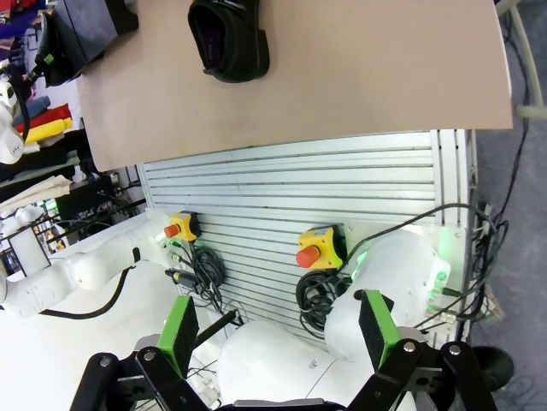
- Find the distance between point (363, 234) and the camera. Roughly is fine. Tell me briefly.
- In camera coordinates, point (363, 234) has a depth of 609 mm.
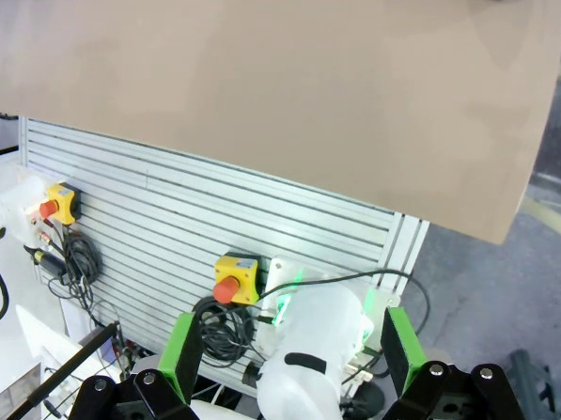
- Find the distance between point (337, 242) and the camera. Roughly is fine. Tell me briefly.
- In camera coordinates, point (337, 242) has a depth of 577 mm.
